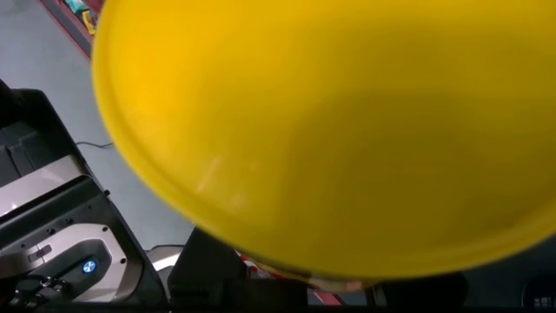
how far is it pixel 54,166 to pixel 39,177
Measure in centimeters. 2.5 centimeters
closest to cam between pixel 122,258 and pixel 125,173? pixel 122,258
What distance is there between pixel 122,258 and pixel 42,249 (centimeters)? 11.5 centimeters
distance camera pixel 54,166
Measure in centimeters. 45.6 centimeters
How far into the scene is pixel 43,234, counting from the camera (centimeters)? 42.3 centimeters
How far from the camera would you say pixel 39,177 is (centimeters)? 44.4 centimeters
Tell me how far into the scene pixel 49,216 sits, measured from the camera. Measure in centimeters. 43.3 centimeters
